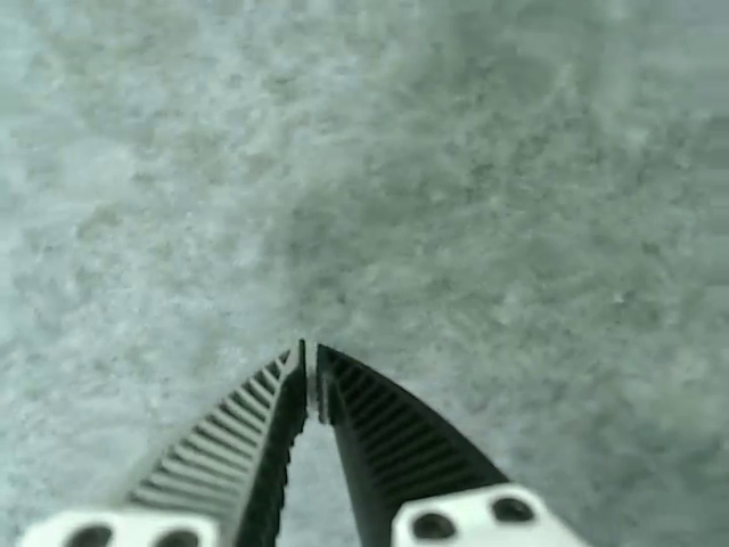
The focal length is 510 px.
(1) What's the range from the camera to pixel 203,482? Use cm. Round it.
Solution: Approximately 8 cm
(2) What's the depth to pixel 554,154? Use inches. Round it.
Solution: Approximately 5 in
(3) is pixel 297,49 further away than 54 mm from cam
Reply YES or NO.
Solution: YES
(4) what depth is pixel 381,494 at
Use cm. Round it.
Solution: Approximately 8 cm
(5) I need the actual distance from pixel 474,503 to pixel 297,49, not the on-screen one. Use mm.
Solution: Approximately 101 mm
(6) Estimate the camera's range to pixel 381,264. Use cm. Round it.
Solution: Approximately 13 cm
